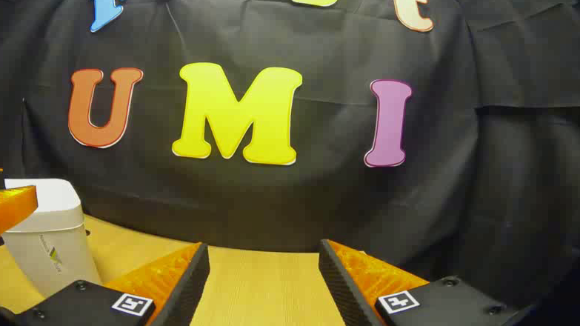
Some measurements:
The picture puts pixel (123, 170) at a depth of 25.2 inches.
The picture puts pixel (330, 134) at a depth of 27.4 inches.
The picture puts pixel (260, 90) at a depth of 25.8 inches.
The picture puts pixel (167, 141) at a depth of 25.3 inches.
The picture puts pixel (404, 13) at a depth of 26.9 inches.
The picture puts pixel (134, 181) at a depth of 25.7 inches.
Pixel (207, 110) appears at a camera distance of 25.4 inches.
The Euclidean distance from pixel (123, 170) to pixel (330, 134) measures 26.5 inches.
